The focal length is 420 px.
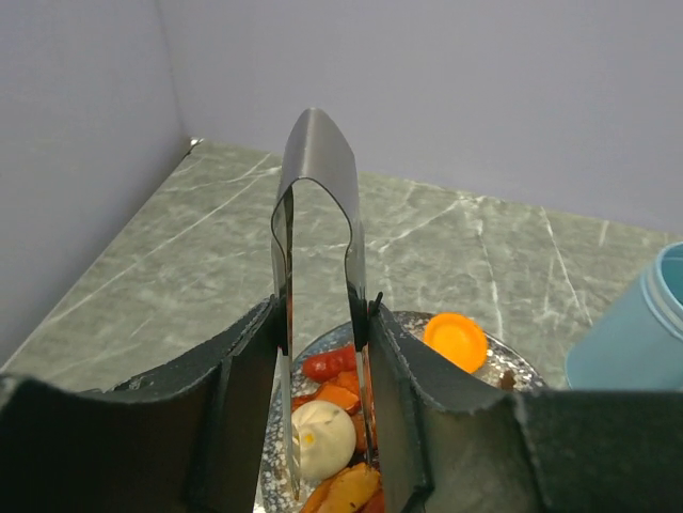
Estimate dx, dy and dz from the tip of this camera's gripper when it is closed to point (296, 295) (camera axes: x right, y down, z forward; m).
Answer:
(-0.044, 0.023, 0.324)

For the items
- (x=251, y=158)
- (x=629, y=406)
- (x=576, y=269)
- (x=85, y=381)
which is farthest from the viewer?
(x=251, y=158)

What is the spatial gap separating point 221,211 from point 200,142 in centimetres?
17.2

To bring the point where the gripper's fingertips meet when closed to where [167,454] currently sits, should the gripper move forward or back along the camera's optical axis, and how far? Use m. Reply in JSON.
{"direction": "back", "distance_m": 0.093}

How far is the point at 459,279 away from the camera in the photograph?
0.505 meters

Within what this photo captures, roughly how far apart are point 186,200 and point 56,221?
0.157 m

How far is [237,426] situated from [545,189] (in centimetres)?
60.9

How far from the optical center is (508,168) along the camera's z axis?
58.6cm

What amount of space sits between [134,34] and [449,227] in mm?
474

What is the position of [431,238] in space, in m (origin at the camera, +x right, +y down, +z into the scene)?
(0.120, -0.027, 0.549)

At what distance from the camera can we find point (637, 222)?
1.942 feet

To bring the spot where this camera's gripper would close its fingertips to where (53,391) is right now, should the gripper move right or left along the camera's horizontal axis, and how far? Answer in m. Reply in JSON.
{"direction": "left", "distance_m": 0.021}

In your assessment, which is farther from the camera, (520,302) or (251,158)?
(251,158)

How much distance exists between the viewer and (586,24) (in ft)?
1.481

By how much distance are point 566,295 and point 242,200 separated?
431 millimetres

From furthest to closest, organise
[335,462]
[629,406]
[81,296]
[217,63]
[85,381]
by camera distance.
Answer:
[217,63] > [81,296] > [85,381] > [335,462] > [629,406]

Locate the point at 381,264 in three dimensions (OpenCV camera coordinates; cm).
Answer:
(5.1, 0.6, 51.3)

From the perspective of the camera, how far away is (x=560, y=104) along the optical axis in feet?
1.683

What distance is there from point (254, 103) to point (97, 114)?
0.699ft

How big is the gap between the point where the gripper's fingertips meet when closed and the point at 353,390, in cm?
23.4

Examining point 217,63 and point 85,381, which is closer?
point 85,381

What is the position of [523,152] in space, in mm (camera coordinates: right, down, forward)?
(250, -145, 566)

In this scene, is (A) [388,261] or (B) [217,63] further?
(B) [217,63]

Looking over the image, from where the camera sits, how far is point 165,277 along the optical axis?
1.572ft

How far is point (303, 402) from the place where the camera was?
36.2cm

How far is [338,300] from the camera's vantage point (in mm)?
472

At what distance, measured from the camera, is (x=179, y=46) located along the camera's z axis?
1.913 feet
